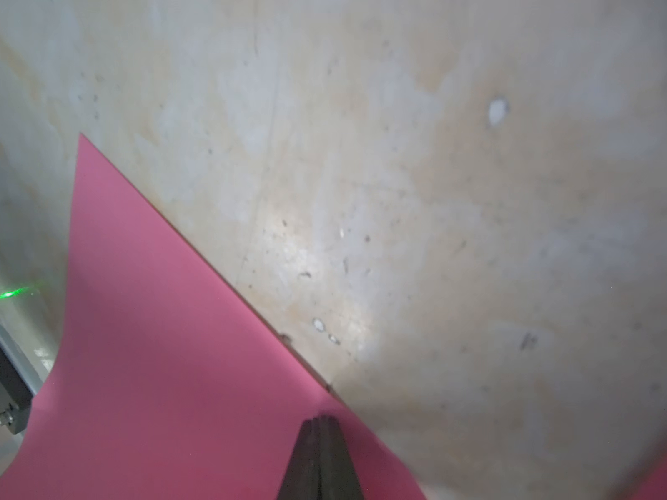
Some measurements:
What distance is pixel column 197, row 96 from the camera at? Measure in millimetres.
82 mm

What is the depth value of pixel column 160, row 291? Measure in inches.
4 in

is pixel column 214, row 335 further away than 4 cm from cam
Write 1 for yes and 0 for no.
1

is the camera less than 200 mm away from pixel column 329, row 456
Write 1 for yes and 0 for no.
1

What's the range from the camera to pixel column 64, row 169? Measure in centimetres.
12 cm

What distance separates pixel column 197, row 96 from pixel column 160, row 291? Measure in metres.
0.07 m

